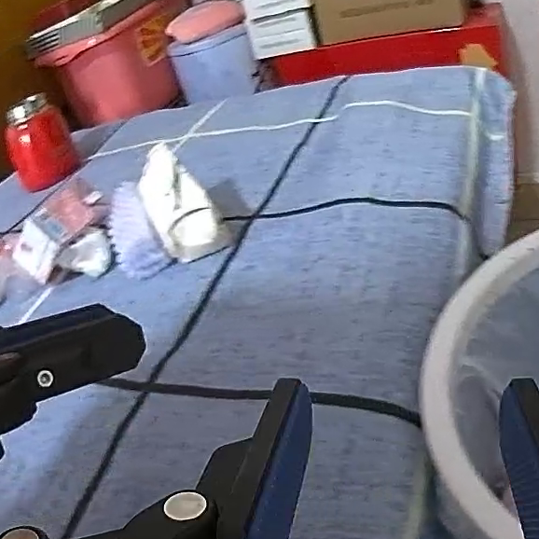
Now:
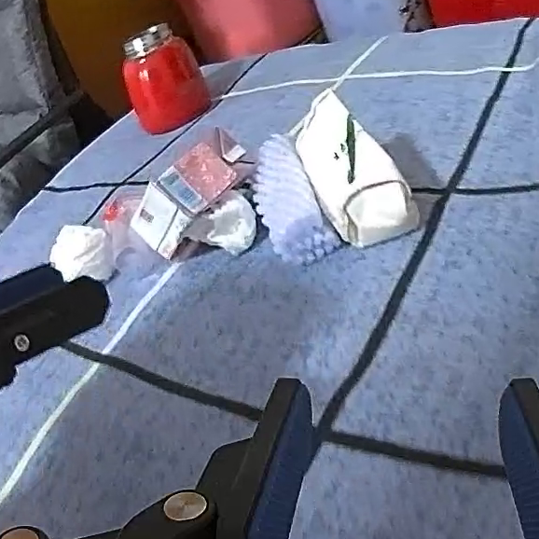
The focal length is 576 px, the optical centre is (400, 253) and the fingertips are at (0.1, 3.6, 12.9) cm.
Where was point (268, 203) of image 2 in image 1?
[117, 234]
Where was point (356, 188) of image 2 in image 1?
[178, 216]
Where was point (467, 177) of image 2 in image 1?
[270, 206]
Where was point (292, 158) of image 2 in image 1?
[135, 198]
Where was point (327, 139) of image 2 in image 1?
[160, 181]
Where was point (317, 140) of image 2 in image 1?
[153, 182]
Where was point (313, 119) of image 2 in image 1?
[149, 167]
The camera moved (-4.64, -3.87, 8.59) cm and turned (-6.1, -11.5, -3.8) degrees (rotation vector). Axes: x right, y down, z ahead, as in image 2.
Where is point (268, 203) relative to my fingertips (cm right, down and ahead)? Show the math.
In image 1: (117, 234)
Lens distortion: too large to triangulate
Depth by eye ≈ 32.7 cm
Right of the camera ≈ -7.7 cm
Down from the camera ≈ -2.9 cm
Offset = (right, down, depth) - fingertips = (-7.7, -2.9, 32.7) - (0.1, 3.6, 12.9) = (-7.8, -6.5, 19.8) cm
Would closing now pinch that exact spot? no
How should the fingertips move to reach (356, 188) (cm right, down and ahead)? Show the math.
In image 1: (178, 216)
Lens distortion: too large to triangulate
Depth by eye ≈ 28.9 cm
Right of the camera = (x - centre x) · depth / focal length = (356 - 400) · 28.9 / 576 = -2.2 cm
Down from the camera = (y - centre y) · depth / focal length = (188 - 253) · 28.9 / 576 = -3.3 cm
Offset = (right, down, depth) - fingertips = (-2.2, -3.3, 28.9) - (0.1, 3.6, 12.9) = (-2.3, -6.9, 16.0) cm
Would closing now pinch that exact spot? no
